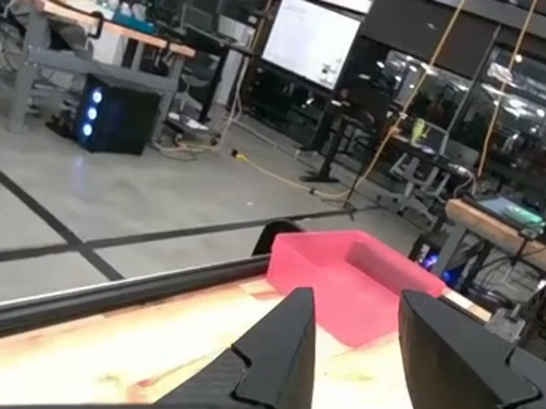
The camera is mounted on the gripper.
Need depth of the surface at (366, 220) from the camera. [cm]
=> 403.8
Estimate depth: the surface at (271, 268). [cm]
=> 67.7
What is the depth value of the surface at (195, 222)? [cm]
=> 288.7
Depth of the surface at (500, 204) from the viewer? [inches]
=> 88.4
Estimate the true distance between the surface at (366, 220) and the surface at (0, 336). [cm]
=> 376.7
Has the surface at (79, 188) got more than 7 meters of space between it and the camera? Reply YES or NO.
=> NO.
